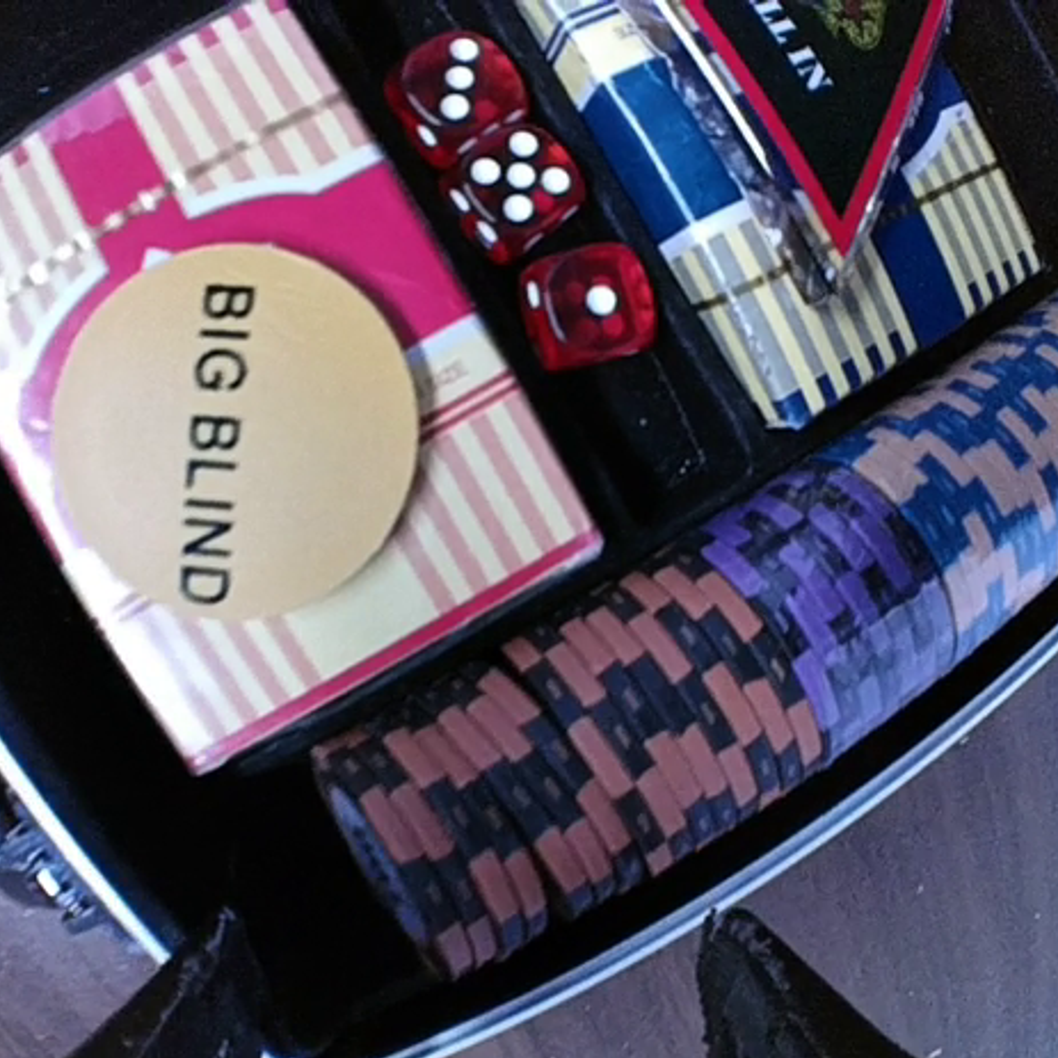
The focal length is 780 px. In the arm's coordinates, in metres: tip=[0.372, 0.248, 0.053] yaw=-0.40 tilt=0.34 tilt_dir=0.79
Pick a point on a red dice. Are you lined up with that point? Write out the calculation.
Red dice: at (586, 295)
Spot straight below the gripper: (481, 958)
Offset right in the picture ≈ 0.019 m
Offset up in the picture ≈ 0.086 m
Picture right, in the arm's axes = (cos(yaw), sin(yaw)) = (cos(-0.40), sin(-0.40)) = (0.921, -0.389)
Picture up, in the arm's axes = (-sin(yaw), cos(yaw)) = (0.389, 0.921)
Move = offset right * picture right + offset up * picture up = 0.019 * (0.921, -0.389) + 0.086 * (0.389, 0.921) = (0.051, 0.072) m
Goal = tip + move = (0.372, 0.248) + (0.051, 0.072) = (0.423, 0.320) m
Length of the move = sqrt(0.051^2 + 0.072^2) = 0.088 m
Lined up (within 0.02 m)? 0.088 >= 0.02, so no
